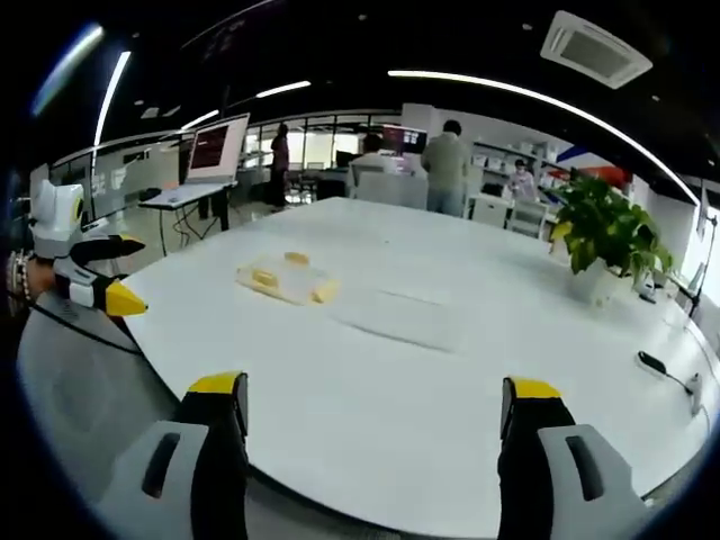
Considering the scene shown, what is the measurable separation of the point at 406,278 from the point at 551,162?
6.679 m

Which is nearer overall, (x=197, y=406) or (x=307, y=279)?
(x=197, y=406)

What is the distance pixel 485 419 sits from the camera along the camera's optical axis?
0.199 meters

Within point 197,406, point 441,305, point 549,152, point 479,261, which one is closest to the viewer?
point 197,406

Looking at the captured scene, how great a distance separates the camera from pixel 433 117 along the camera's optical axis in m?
5.017

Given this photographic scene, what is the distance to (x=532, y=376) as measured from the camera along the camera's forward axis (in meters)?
0.248

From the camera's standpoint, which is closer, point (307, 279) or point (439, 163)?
point (307, 279)

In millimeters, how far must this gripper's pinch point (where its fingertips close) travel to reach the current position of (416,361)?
168

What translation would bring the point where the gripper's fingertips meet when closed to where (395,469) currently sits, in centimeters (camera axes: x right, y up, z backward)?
(1.2, -11.4, -2.6)

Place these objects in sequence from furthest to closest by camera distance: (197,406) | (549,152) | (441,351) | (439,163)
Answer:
(549,152), (439,163), (441,351), (197,406)

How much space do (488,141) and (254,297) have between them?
645.8 cm

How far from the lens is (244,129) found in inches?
24.10

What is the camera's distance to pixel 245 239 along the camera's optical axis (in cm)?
61.9

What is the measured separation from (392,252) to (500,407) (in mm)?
453

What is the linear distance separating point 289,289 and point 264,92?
625.8 centimetres

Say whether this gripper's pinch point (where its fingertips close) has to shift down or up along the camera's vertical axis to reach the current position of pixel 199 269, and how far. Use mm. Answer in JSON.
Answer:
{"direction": "up", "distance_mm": 65}

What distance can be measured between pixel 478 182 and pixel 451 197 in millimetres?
925

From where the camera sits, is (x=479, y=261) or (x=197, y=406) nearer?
(x=197, y=406)

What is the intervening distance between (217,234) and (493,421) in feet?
2.665

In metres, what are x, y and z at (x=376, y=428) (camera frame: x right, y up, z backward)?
(0.007, -0.147, -0.193)

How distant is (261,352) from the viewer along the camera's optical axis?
26.5 cm

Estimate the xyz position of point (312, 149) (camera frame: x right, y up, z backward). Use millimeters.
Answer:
(-1560, 3433, -5786)

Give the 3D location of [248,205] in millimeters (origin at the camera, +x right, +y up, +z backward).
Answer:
(-2720, 1543, -4719)

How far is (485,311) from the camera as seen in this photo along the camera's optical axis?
390mm

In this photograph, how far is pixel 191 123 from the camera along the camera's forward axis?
404.0 centimetres

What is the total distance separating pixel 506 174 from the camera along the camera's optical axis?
4801mm

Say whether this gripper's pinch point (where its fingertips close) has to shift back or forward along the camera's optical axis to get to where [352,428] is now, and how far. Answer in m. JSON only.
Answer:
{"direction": "forward", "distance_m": 0.064}
